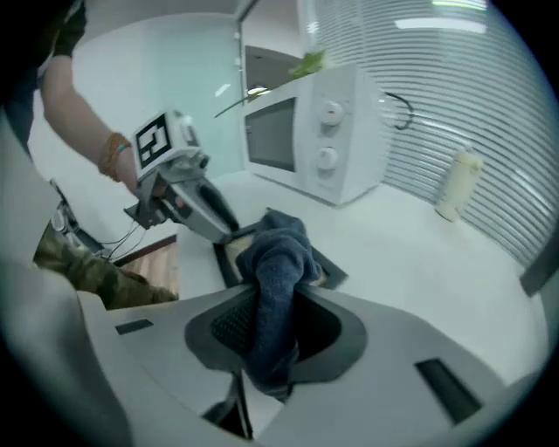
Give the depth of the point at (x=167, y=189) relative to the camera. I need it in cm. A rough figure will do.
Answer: 13
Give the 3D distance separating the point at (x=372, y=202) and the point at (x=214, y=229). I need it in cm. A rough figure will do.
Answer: 34
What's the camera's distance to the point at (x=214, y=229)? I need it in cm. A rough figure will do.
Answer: 16
